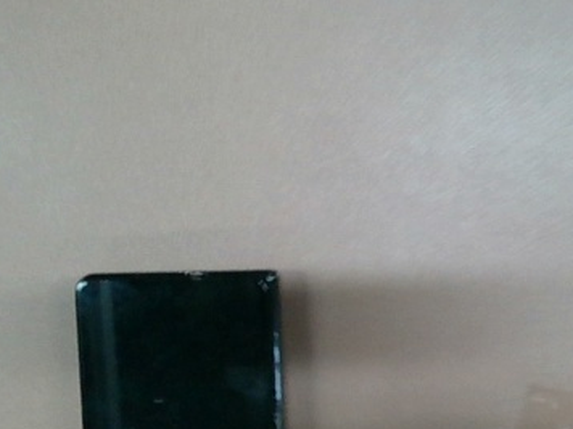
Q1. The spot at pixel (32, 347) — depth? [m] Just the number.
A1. 0.240

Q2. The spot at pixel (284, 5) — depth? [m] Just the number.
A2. 0.223

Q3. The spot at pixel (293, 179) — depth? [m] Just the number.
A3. 0.222

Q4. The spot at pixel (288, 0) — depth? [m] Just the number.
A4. 0.223

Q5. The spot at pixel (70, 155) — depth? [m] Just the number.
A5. 0.237

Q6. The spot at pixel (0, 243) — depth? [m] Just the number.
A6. 0.242

